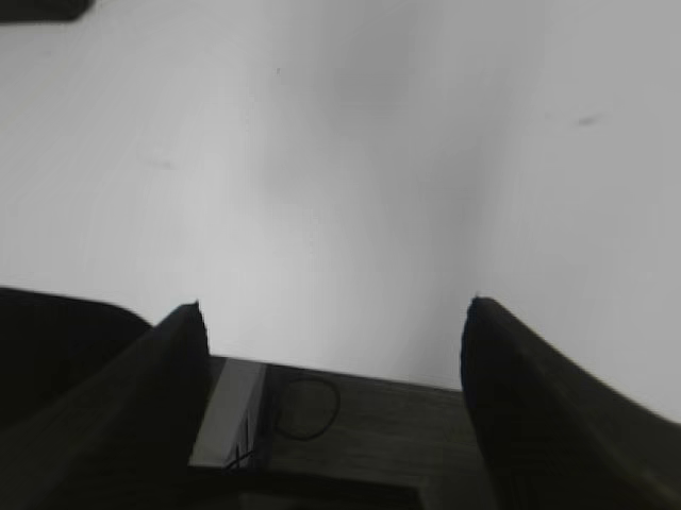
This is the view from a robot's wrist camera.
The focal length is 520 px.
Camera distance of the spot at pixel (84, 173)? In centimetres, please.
28.2 centimetres
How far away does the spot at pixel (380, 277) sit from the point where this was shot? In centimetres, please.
31.1 centimetres
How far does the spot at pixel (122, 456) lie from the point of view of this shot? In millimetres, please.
76 millimetres
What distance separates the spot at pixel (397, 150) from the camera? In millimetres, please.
288 millimetres
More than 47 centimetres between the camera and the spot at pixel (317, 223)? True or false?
False
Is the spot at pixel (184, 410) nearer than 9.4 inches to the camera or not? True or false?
True
